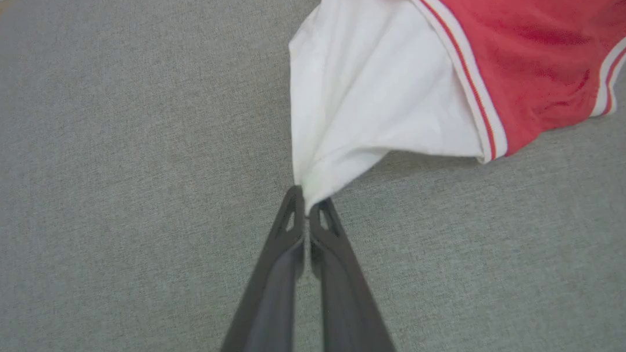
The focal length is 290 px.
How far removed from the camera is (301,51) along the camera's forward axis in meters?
0.157

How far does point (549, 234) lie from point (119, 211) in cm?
26.9

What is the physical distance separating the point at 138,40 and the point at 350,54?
0.180 meters

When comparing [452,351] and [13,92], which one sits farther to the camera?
[13,92]

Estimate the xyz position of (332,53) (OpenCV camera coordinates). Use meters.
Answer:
(0.010, -0.067, 0.154)

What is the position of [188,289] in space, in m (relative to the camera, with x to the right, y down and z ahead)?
(-0.077, 0.070, 0.170)

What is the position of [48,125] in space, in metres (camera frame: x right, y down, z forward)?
(-0.212, -0.041, 0.209)

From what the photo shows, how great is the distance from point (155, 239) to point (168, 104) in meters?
0.095

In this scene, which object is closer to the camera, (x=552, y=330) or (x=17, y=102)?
(x=552, y=330)

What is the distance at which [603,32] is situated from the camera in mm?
172

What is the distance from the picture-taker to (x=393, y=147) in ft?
0.456

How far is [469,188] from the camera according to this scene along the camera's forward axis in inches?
6.77

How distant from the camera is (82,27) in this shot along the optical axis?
23.2cm

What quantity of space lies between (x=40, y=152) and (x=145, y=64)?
0.108m

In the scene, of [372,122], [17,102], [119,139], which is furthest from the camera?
[17,102]

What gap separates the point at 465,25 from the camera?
160 millimetres

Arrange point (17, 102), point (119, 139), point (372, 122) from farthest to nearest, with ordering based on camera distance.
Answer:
1. point (17, 102)
2. point (119, 139)
3. point (372, 122)

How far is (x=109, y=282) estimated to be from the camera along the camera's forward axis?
174mm

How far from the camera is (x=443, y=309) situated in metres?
0.163

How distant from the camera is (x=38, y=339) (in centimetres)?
17.2

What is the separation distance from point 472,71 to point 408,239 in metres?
0.100

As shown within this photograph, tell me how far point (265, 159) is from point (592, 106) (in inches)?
8.01

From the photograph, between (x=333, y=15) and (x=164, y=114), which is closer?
(x=333, y=15)
